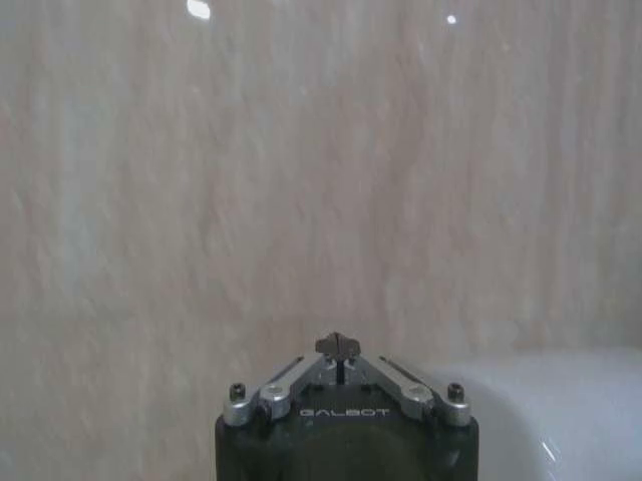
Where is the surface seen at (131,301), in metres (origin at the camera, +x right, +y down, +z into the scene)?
(-0.145, 0.032, 0.241)

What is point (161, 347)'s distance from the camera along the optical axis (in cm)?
25.0

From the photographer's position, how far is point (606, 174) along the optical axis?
0.473m

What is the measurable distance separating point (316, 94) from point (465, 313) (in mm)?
250

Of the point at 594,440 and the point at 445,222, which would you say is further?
the point at 445,222

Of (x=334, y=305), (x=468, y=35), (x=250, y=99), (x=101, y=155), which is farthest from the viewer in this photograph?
(x=468, y=35)

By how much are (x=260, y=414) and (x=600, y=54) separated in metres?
0.575

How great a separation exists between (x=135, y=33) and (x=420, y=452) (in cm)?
27.1

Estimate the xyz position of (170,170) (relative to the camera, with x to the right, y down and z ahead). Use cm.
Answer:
(-11.9, -4.2, 24.8)

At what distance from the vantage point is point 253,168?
0.273 meters

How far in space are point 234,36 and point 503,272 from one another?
0.356 meters

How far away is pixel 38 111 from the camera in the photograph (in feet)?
0.710

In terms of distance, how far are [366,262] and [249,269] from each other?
0.114 metres

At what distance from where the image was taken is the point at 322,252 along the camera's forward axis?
0.990 ft

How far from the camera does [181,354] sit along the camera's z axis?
0.256 meters

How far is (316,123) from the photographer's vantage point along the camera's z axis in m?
0.293

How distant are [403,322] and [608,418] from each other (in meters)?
0.167

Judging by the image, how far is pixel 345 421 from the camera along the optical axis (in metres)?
0.118

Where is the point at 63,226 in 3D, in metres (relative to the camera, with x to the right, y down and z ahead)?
(-0.181, -0.009, 0.223)

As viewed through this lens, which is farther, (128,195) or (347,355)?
(128,195)

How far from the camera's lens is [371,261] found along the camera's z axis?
0.323 meters

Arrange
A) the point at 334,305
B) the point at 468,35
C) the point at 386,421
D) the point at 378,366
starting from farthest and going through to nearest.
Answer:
the point at 468,35 > the point at 334,305 > the point at 378,366 > the point at 386,421
